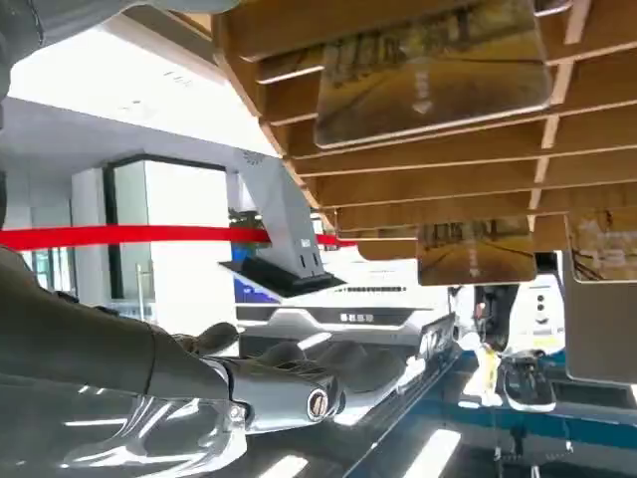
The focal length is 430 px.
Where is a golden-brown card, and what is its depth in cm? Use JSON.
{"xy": [446, 70], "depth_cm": 10.7}
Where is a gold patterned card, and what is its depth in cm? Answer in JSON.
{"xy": [636, 244], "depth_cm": 18.5}
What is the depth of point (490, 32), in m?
0.106
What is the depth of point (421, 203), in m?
0.228
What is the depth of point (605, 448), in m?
3.503
